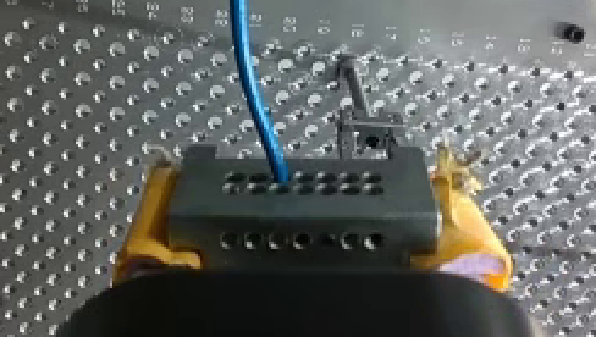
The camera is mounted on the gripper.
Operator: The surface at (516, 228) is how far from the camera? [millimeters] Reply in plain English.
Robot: The distance from the camera to the surface at (516, 228) is 481 mm.
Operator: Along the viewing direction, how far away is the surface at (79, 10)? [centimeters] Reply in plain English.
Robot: Measured from the camera, the surface at (79, 10) is 42.2 cm away.
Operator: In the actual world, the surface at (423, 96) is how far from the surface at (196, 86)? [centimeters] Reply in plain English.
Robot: In the real scene, the surface at (423, 96) and the surface at (196, 86) are separated by 13.8 cm, point to point.
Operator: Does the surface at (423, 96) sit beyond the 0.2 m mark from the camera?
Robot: yep
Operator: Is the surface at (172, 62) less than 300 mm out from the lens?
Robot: nope
